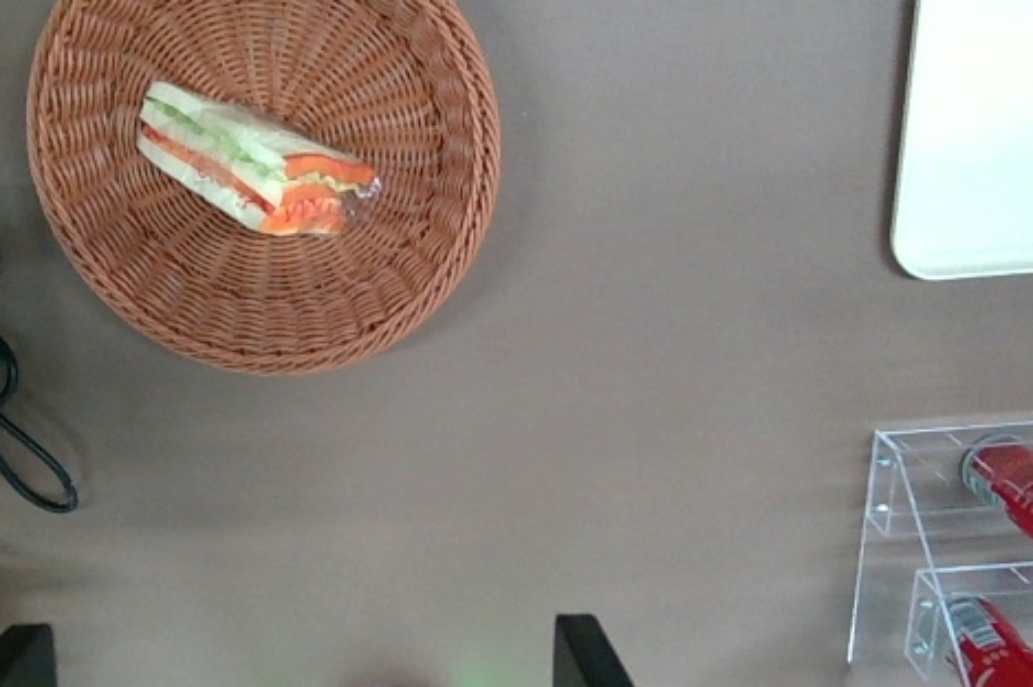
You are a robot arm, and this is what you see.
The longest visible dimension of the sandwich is 139 mm.
